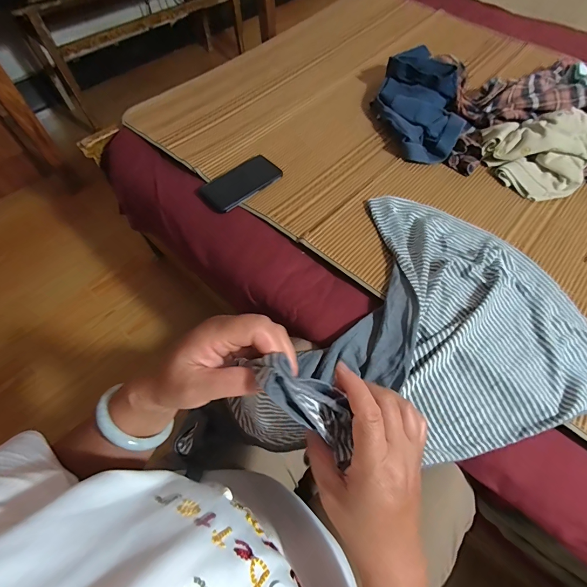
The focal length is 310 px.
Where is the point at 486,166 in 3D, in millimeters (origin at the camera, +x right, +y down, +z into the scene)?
(404, -264, 654)

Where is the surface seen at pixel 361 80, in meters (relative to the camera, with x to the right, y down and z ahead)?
(0.174, -0.550, 0.806)

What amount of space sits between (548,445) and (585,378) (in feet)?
0.375

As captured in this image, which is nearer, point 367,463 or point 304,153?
point 367,463

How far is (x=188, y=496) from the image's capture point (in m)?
0.259

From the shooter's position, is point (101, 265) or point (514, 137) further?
point (101, 265)

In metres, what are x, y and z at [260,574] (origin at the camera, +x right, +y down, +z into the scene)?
(-0.024, 0.207, 0.230)

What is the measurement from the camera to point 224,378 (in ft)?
0.740

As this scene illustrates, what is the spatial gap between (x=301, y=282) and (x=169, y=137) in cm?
46.5

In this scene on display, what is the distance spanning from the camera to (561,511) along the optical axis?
1.234ft

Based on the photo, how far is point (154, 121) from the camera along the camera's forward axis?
0.718 metres

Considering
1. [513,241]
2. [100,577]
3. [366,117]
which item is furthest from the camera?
[366,117]

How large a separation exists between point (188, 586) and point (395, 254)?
18.95 inches

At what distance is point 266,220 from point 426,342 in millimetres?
342

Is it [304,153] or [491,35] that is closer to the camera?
[304,153]

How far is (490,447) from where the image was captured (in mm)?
393

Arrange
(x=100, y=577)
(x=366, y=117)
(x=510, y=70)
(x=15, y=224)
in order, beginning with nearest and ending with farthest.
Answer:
(x=100, y=577) < (x=366, y=117) < (x=510, y=70) < (x=15, y=224)

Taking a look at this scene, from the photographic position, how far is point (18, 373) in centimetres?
89.7

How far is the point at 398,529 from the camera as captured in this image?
0.752 ft

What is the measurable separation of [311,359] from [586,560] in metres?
0.383

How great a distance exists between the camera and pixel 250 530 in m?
0.259

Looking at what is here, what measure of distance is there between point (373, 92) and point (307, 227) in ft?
1.508

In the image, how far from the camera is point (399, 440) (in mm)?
246
